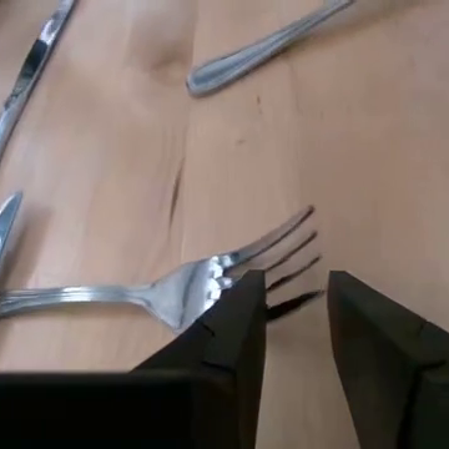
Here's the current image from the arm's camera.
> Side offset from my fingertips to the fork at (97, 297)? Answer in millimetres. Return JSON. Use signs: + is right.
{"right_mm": -72}
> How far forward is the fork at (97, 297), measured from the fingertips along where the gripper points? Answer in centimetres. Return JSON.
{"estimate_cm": 3.6}
